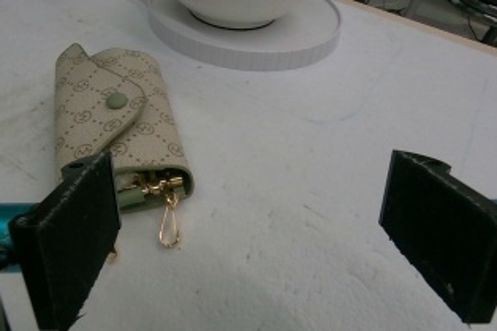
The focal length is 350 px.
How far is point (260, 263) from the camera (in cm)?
15.3
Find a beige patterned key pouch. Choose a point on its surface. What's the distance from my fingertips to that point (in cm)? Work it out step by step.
Where the fingertips would meet: at (249, 209), depth ~ 11.2 cm
Beige patterned key pouch: at (114, 117), depth ~ 16.0 cm
Ahead = object depth - fingertip depth = 16.0 - 11.2 = 4.8 cm
Right of the fingertips ~ -5.9 cm
Down from the fingertips ~ -4.0 cm
Total distance = sqrt(ahead**2 + right**2 + down**2) = sqrt(4.8**2 + (-5.9)**2 + (-4.0)**2) = 8.6 cm
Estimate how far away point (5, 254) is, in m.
0.074
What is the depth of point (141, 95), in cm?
16.8
